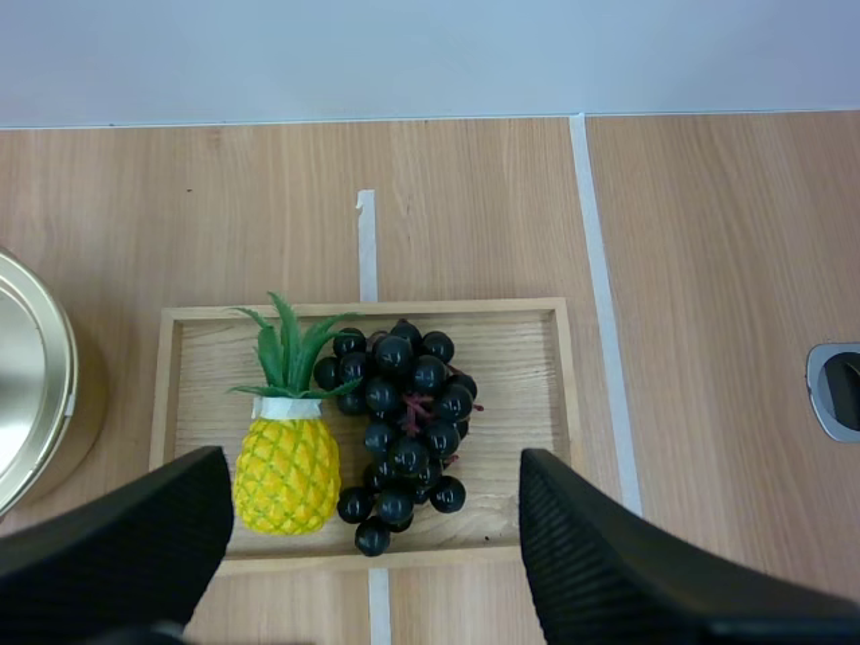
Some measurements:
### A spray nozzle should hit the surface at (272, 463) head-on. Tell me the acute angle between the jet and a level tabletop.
84 deg

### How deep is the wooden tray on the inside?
0.6 inches

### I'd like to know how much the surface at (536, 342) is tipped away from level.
1 deg

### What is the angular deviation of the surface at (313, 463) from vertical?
56 deg

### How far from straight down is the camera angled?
14 deg

